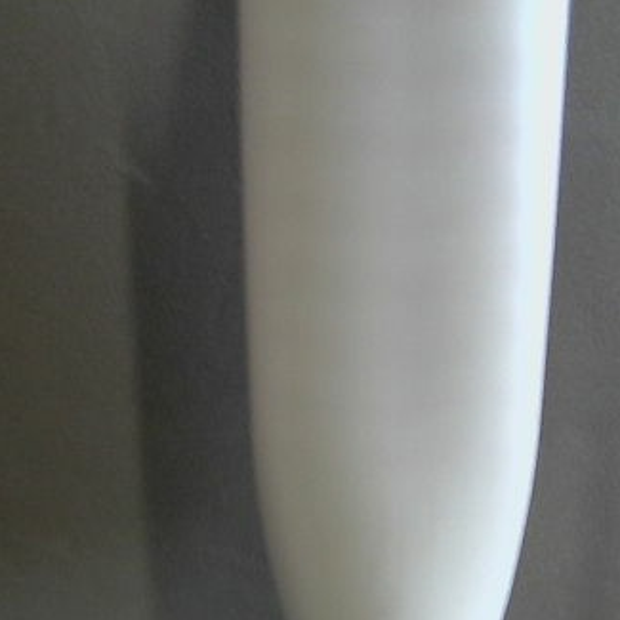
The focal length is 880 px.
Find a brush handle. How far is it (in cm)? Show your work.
Location: (403, 56)
Edges: (252, 394), (540, 394)
Size in the image = 540 - 252 = 288 px
True size ≈ 4.1 cm
Depth = focal length * true size / size in the image = 880 * 4.1 / 288 = 12.5 cm
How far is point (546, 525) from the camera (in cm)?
19.4
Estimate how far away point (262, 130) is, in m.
0.124
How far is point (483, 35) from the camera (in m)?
0.119
